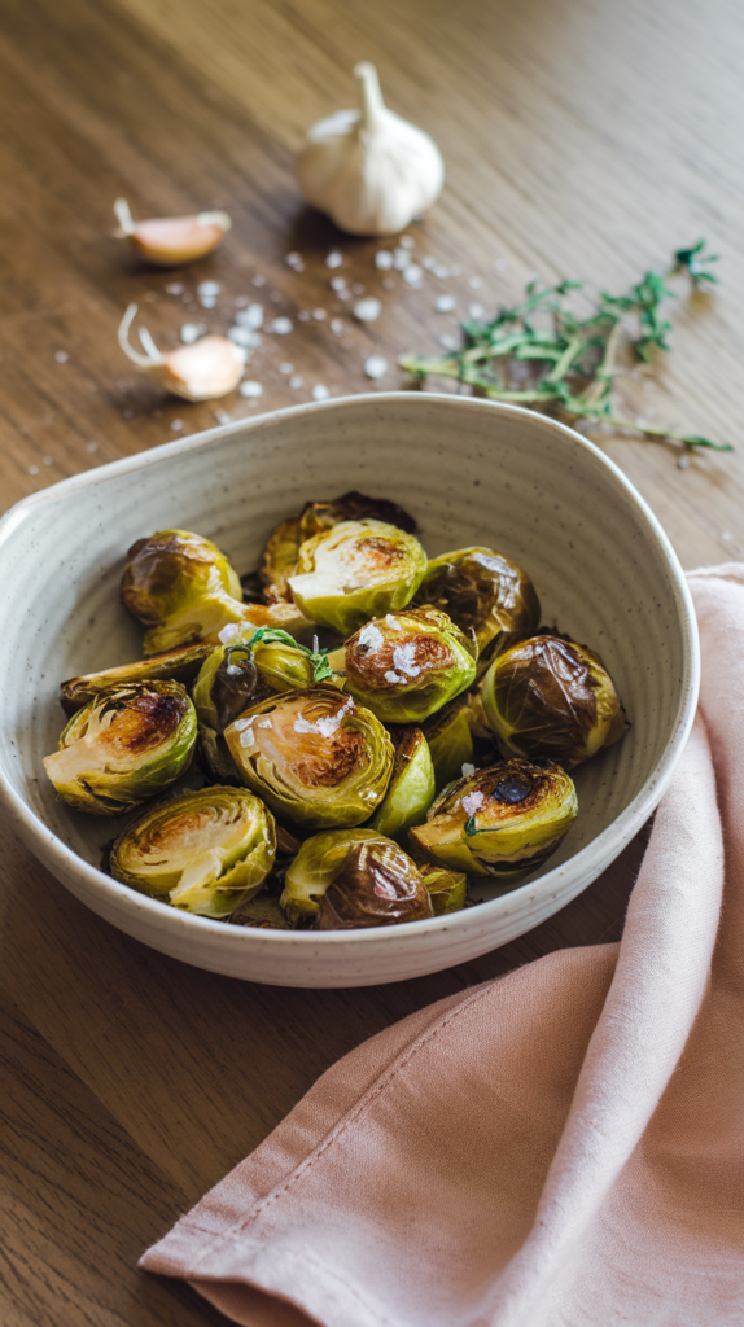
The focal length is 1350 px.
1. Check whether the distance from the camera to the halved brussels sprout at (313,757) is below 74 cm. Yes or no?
Yes
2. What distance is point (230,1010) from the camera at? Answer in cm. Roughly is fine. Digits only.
32
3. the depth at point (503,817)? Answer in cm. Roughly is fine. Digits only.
30
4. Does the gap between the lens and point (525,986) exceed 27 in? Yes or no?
No
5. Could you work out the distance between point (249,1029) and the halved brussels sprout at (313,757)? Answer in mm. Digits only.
68
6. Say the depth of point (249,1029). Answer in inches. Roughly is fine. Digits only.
12
